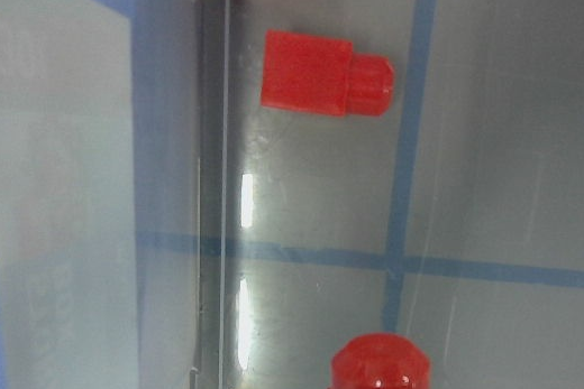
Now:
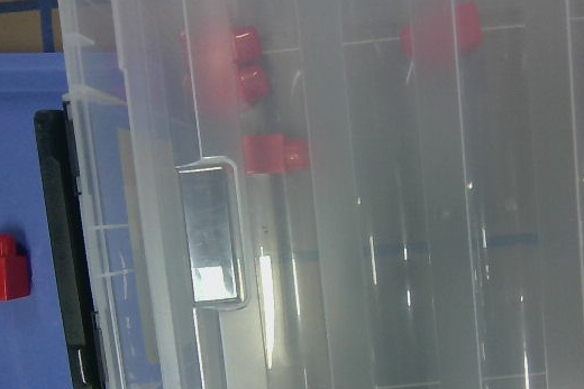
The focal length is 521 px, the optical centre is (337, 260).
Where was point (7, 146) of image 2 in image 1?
out of view
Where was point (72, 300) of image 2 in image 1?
out of view
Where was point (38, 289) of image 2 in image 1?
out of view
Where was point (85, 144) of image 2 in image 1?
out of view
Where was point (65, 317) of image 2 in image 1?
out of view
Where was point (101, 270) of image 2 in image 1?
out of view
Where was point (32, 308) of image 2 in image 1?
out of view
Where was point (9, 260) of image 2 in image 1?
out of view
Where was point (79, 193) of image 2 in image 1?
out of view
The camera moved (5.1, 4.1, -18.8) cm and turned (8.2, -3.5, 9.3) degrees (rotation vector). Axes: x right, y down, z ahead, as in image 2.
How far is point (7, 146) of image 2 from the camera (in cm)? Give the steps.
Match in image 1: out of view, so can't triangulate
Depth by eye ≈ 46.8 cm
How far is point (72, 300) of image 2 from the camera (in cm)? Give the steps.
Match in image 1: out of view, so can't triangulate
Depth by eye ≈ 32.6 cm
